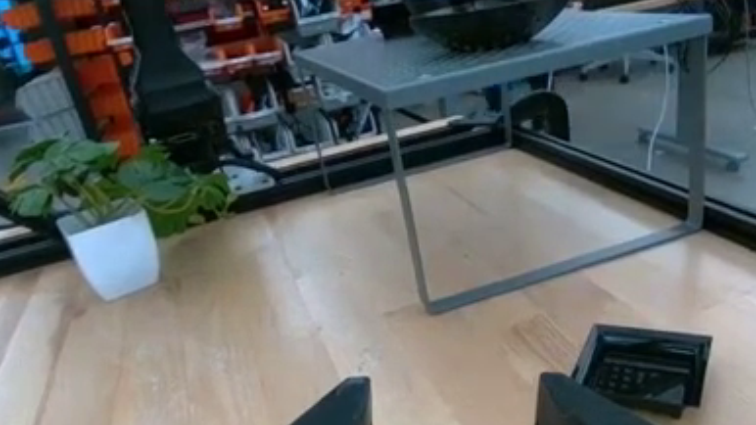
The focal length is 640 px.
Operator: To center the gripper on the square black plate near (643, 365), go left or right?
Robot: Right
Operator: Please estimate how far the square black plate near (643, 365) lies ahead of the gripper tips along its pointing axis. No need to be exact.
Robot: 8in
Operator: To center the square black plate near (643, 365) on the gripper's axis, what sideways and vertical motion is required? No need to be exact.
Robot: 5in to the right, then 4in down
